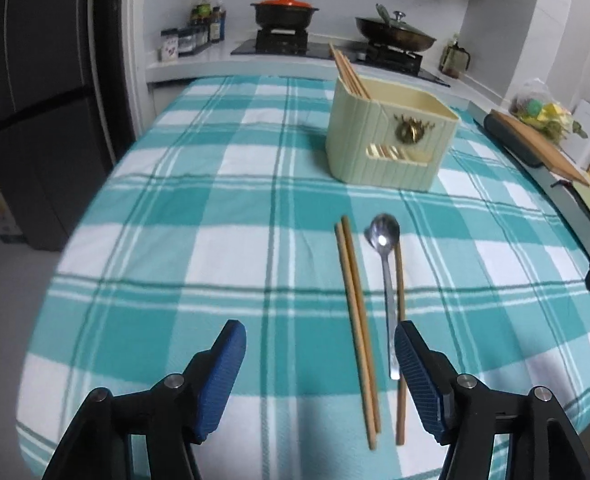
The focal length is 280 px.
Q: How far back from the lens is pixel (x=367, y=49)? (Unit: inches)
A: 36.3 inches
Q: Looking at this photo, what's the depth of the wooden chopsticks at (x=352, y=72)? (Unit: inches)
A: 13.9 inches
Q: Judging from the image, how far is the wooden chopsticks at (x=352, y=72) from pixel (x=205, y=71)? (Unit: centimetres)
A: 51.7 centimetres
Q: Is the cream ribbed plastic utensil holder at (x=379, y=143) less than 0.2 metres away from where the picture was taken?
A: No
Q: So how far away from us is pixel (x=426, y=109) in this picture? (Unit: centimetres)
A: 37.9 centimetres
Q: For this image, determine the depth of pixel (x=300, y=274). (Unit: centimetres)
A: 26.4 centimetres
